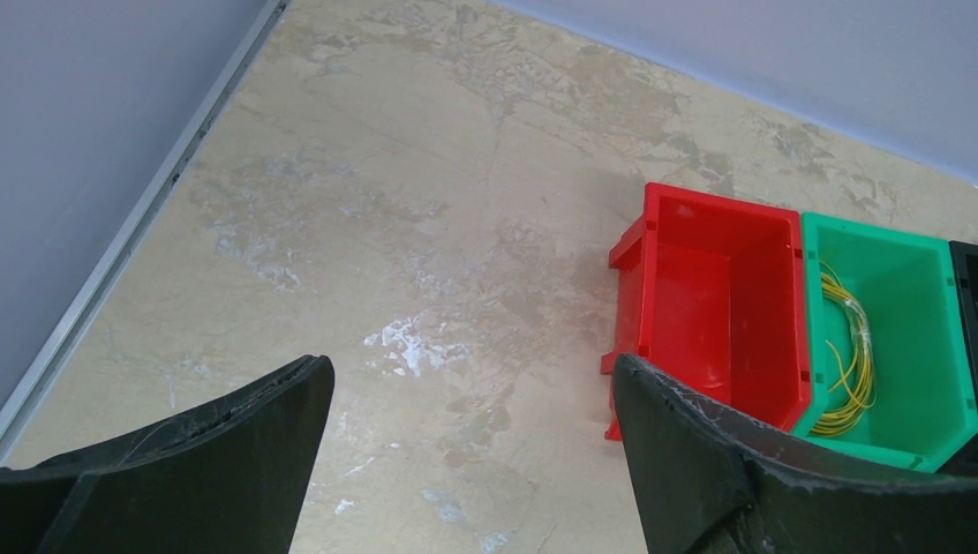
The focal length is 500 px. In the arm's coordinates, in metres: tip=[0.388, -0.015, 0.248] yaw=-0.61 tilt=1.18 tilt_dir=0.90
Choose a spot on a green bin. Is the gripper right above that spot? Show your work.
Green bin: pixel (890, 264)
Where the gripper would land: (442, 421)
Gap right in the image ≈ 0.356 m
Gap up in the image ≈ 0.121 m
Image right, in the arm's axes = (cos(yaw), sin(yaw)) = (cos(-0.61), sin(-0.61)) = (0.820, -0.573)
Image up, in the arm's axes = (-sin(yaw), cos(yaw)) = (0.573, 0.820)
Move = gap right * image right + gap up * image up = 0.356 * (0.820, -0.573) + 0.121 * (0.573, 0.820) = (0.361, -0.105) m
Target = tip + move = (0.388, -0.015) + (0.361, -0.105) = (0.749, -0.120) m
Distance to move = sqrt(0.361^2 + (-0.105)^2) = 0.376 m
Lined up (within 0.02 m)? 0.376 >= 0.02, so no
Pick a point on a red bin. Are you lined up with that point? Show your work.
Red bin: pixel (704, 259)
Where the gripper would land: (442, 421)
Gap right in the image ≈ 0.220 m
Gap up in the image ≈ 0.136 m
Image right, in the arm's axes = (cos(yaw), sin(yaw)) = (cos(-0.61), sin(-0.61)) = (0.820, -0.573)
Image up, in the arm's axes = (-sin(yaw), cos(yaw)) = (0.573, 0.820)
Move = gap right * image right + gap up * image up = 0.220 * (0.820, -0.573) + 0.136 * (0.573, 0.820) = (0.258, -0.015) m
Target = tip + move = (0.388, -0.015) + (0.258, -0.015) = (0.646, -0.030) m
Distance to move = sqrt(0.258^2 + (-0.015)^2) = 0.258 m
Lined up (within 0.02 m)? 0.258 >= 0.02, so no
